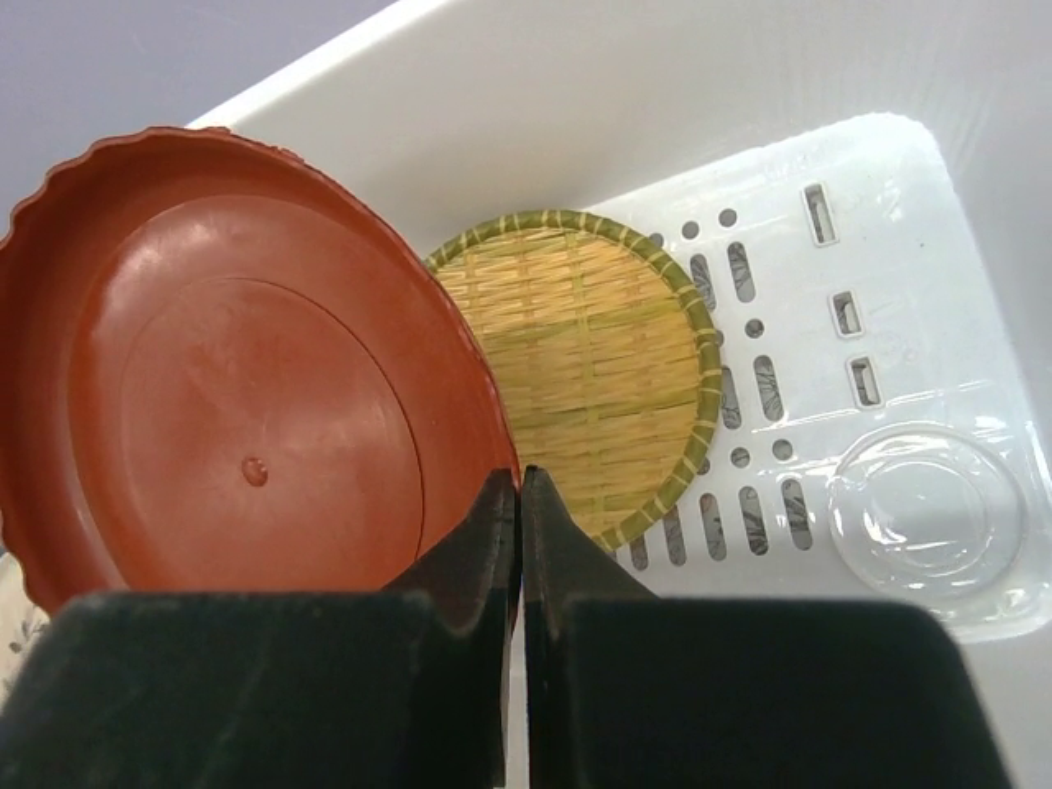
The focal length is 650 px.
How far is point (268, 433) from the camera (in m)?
0.171
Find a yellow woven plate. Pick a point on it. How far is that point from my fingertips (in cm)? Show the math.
Where the fingertips would meet: pixel (520, 485), depth ≈ 14.9 cm
Yellow woven plate: pixel (576, 362), depth ≈ 32.0 cm
Forward = object depth - fingertip depth = 32.0 - 14.9 = 17.1 cm
Right of the fingertips ≈ 2.6 cm
Down from the fingertips ≈ -3.9 cm
Total distance = sqrt(forward^2 + right^2 + down^2) = sqrt(17.1^2 + 2.6^2 + (-3.9)^2) = 17.7 cm
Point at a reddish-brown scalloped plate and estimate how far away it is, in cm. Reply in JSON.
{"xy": [229, 429], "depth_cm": 17.6}
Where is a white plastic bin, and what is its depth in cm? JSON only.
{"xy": [822, 101], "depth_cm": 27.6}
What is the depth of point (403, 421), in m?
0.156
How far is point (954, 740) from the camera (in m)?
0.030
